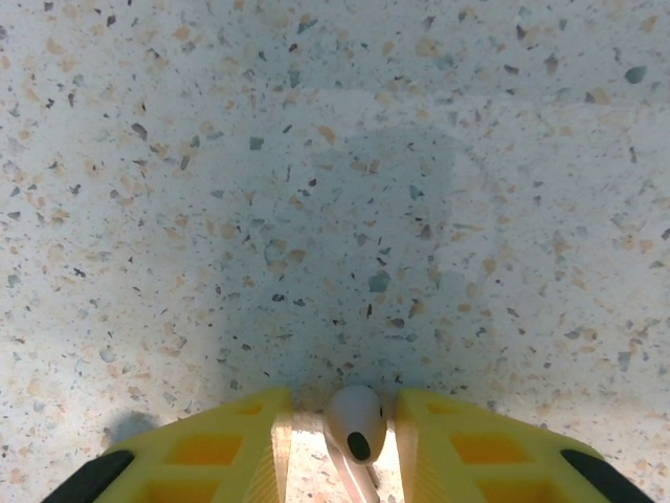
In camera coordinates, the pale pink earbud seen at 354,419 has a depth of 8 cm.
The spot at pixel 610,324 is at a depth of 9 cm.
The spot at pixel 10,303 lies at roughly 10 cm from the camera.
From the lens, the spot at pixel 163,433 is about 7 cm away.
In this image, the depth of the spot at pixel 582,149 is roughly 8 cm.
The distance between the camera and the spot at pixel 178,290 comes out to 9 cm.
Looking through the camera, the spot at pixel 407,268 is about 9 cm away.
